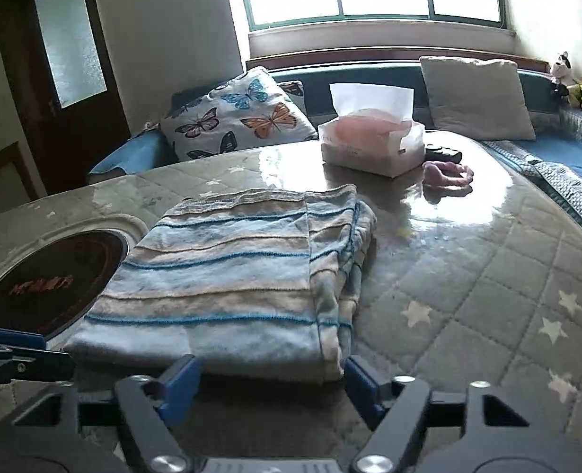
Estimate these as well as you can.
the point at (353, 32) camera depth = 219.7 centimetres
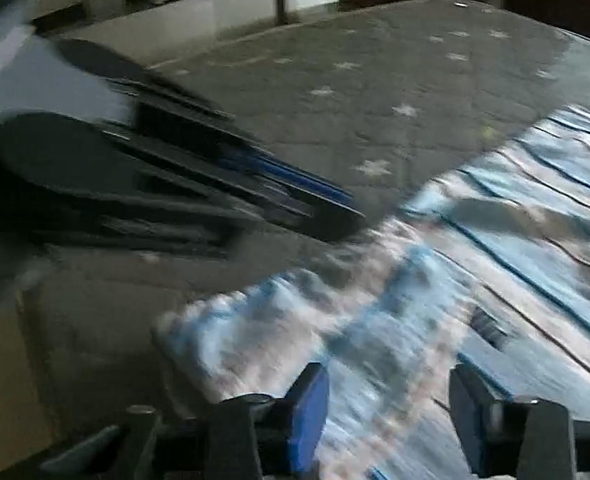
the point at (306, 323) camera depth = 24.7 centimetres
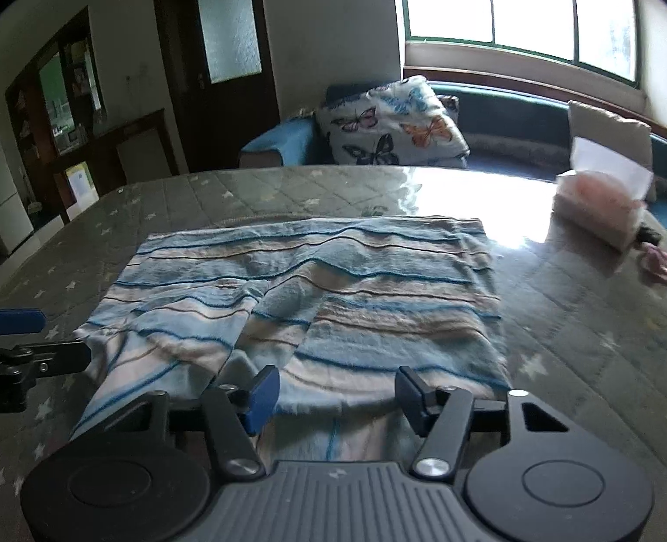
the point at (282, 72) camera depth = 175.3 centimetres
